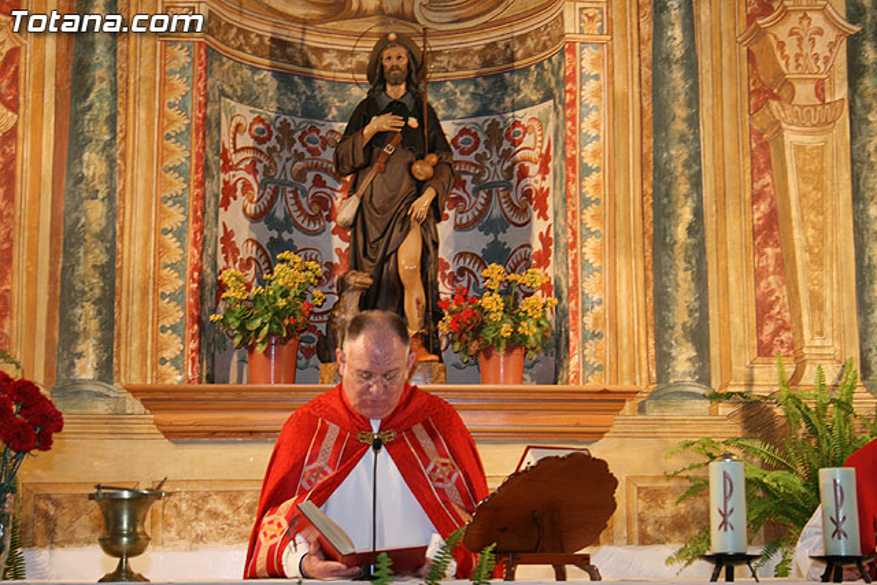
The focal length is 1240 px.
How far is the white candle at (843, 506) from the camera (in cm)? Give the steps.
Edges: (836, 467), (843, 556)
Physical size ≈ 23.2 cm
Size in pixels = √((843 − 836)² + (556 − 467)²) = 89 px
Distance = focal length × physical size / size in pixels = 1240 × 23.2 / 89 = 323.2 cm
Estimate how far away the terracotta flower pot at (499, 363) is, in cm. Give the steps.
Edges: (479, 365), (524, 365)
Physical size ≈ 26.4 cm
Size in pixels = 524 − 479 = 45 px
Distance = focal length × physical size / size in pixels = 1240 × 26.4 / 45 = 727.5 cm
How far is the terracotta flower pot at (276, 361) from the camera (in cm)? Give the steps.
Edges: (247, 361), (297, 361)
Physical size ≈ 28.6 cm
Size in pixels = 297 − 247 = 50 px
Distance = focal length × physical size / size in pixels = 1240 × 28.6 / 50 = 709.3 cm
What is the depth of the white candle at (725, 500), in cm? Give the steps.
Edges: (727, 456), (728, 554)
Physical size ≈ 24.9 cm
Size in pixels = √((728 − 727)² + (554 − 456)²) = 98 px
Distance = focal length × physical size / size in pixels = 1240 × 24.9 / 98 = 315.1 cm
